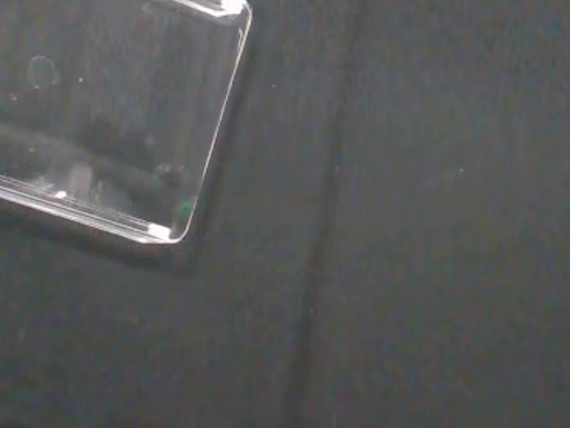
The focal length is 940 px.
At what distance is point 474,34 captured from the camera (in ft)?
1.219

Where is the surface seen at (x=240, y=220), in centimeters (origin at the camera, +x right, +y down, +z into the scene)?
(-1.5, 0.2, 32.3)

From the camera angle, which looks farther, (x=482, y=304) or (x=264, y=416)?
(x=482, y=304)

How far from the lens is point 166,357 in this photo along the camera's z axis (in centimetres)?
30.3

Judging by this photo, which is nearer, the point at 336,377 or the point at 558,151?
the point at 336,377

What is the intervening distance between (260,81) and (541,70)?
0.116m

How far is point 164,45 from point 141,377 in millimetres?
116

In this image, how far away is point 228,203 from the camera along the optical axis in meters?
0.323

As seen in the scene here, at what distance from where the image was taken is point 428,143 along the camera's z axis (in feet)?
1.153

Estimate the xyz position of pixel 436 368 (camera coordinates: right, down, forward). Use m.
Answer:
(0.052, 0.053, 0.326)

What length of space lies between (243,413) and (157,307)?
1.72 inches

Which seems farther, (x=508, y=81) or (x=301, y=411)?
(x=508, y=81)

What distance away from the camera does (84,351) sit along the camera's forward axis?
0.973 feet

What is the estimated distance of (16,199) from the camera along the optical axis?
304 mm

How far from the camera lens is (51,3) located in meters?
0.326

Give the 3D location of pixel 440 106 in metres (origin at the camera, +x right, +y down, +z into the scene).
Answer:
(0.059, -0.041, 0.358)

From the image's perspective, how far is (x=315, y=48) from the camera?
350 mm

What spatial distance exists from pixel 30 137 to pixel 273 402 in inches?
4.63

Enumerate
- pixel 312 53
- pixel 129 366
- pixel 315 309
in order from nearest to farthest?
pixel 129 366 → pixel 315 309 → pixel 312 53

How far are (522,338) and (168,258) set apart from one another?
0.424 feet

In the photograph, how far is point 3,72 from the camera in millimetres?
314

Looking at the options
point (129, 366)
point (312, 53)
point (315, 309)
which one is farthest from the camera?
point (312, 53)

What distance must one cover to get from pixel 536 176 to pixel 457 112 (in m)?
0.039
